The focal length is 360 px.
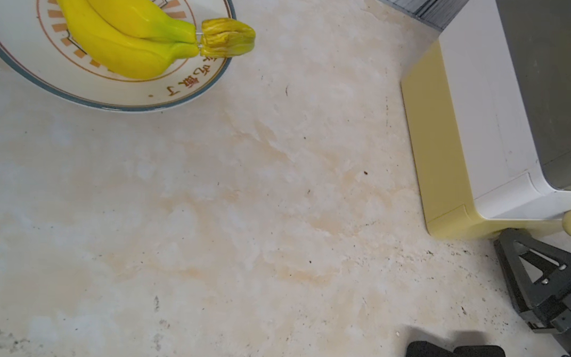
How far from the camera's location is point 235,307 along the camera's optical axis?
295 millimetres

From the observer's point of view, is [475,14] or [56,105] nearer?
[56,105]

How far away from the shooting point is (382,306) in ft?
1.094

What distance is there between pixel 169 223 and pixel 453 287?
11.61 inches

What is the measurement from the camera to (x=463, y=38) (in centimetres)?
34.6

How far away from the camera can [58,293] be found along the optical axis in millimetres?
264

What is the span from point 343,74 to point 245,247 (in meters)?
0.225

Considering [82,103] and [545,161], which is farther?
[82,103]

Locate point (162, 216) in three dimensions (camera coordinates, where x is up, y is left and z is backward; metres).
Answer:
(-0.032, 0.099, -0.304)

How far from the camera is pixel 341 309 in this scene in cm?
32.0

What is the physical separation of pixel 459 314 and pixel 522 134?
194 mm

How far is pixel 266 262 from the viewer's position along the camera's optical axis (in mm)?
316

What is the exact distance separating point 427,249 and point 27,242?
35.5cm

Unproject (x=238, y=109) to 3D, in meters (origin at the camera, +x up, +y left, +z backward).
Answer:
(0.060, 0.043, -0.362)

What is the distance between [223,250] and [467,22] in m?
0.306

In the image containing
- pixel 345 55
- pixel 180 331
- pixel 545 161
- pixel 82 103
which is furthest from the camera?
pixel 345 55

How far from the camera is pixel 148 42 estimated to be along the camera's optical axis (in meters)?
0.305

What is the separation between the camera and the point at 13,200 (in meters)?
0.279

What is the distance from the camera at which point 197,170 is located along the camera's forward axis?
328 mm

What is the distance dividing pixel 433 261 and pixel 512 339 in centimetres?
12.7

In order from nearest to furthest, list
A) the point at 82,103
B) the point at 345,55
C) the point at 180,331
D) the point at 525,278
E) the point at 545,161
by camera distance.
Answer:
the point at 545,161, the point at 180,331, the point at 82,103, the point at 525,278, the point at 345,55

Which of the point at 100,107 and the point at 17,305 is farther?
the point at 100,107

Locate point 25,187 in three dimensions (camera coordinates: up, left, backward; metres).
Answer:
(-0.008, 0.189, -0.284)
